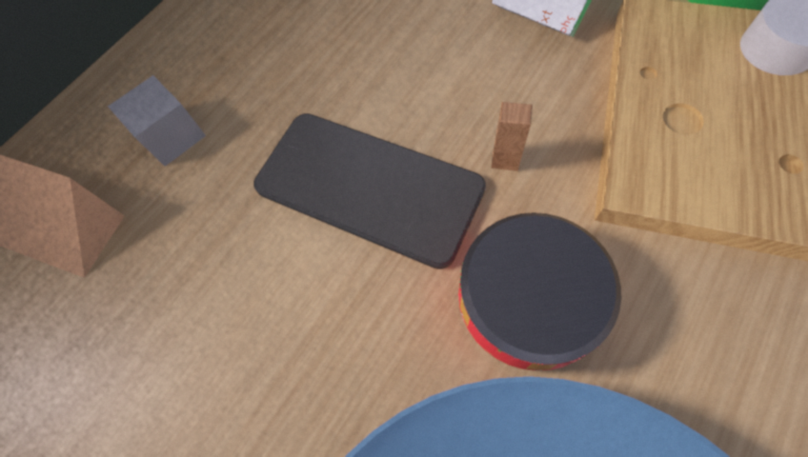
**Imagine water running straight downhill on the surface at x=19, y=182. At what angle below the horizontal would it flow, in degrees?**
48

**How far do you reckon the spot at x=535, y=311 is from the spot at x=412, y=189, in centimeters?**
11

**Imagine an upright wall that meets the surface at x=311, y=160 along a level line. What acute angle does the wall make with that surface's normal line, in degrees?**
0

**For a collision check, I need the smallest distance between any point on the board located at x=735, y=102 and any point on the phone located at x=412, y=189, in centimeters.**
7

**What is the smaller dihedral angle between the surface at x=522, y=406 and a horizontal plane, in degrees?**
37

